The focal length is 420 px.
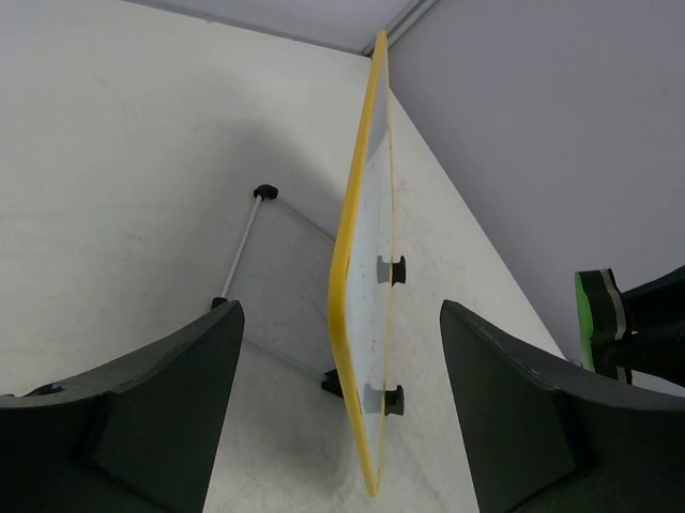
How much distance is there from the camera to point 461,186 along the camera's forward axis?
0.838 metres

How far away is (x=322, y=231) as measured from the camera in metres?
0.414

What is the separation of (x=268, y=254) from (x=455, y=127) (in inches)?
24.51

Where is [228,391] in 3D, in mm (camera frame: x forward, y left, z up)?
(129, 34, -38)

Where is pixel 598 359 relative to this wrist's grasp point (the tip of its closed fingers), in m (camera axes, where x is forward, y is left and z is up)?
(0.061, -0.143, -0.030)

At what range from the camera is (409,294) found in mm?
481

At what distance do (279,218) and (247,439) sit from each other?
0.650ft

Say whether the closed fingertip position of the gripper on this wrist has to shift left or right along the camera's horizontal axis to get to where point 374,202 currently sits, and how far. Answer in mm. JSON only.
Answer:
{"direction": "right", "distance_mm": 24}

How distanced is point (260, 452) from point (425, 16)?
33.19 inches

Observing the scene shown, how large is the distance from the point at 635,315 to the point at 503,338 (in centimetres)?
15.9

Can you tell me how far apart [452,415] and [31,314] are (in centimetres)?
38.0

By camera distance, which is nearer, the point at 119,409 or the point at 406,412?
the point at 119,409

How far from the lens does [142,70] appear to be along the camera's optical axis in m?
0.345

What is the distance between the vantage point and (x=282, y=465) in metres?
0.268

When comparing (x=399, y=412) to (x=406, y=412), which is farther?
(x=406, y=412)

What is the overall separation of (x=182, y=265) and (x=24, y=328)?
10.0 cm

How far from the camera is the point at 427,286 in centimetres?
52.0

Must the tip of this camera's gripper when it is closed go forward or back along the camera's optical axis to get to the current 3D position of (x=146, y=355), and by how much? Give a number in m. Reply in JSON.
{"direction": "back", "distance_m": 0.058}

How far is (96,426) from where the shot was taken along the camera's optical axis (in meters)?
0.062

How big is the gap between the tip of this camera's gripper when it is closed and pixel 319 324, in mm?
206

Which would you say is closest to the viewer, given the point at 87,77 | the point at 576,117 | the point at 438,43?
the point at 87,77

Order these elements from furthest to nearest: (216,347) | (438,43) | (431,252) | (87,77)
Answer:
(438,43), (431,252), (87,77), (216,347)

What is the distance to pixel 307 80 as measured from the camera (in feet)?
1.832

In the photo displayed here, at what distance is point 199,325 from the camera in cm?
11.4

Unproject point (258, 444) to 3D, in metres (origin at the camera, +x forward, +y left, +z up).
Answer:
(0.263, 0.050, -0.112)

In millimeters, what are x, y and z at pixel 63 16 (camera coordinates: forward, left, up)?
(316, 218, 208)

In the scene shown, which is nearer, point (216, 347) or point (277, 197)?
point (216, 347)
